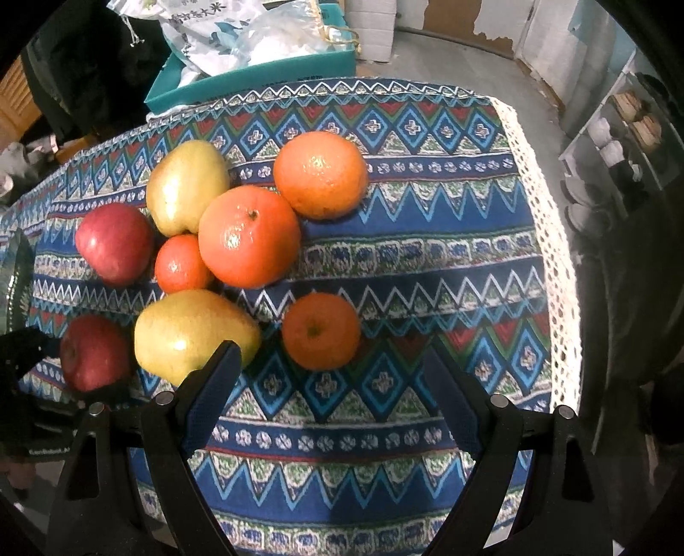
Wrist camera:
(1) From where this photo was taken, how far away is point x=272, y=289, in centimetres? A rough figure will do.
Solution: 19
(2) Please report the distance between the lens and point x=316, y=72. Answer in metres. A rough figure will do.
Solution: 0.31
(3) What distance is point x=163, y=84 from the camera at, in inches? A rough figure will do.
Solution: 12
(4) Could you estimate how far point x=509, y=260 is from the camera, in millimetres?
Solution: 162
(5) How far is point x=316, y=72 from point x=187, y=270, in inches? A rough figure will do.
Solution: 13
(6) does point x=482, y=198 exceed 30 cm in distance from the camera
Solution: No
